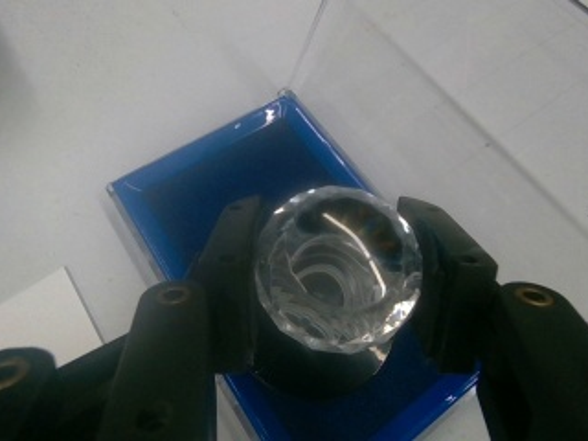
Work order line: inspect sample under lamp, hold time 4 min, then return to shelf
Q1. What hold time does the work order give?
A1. 4 min

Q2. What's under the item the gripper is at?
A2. a blue tray or box

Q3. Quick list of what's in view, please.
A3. black gripper fingers, clear faceted knob, blue tray or box, clear plastic sheet or lid, white card

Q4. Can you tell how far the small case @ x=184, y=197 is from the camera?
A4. It's roughly 154 mm from the lens.

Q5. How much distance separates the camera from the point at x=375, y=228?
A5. Roughly 89 mm.

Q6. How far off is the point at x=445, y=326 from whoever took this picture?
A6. Estimated at 78 mm.

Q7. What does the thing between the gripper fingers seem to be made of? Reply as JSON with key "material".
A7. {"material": "clear glass or plastic"}

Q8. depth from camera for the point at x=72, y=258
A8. Around 157 mm.

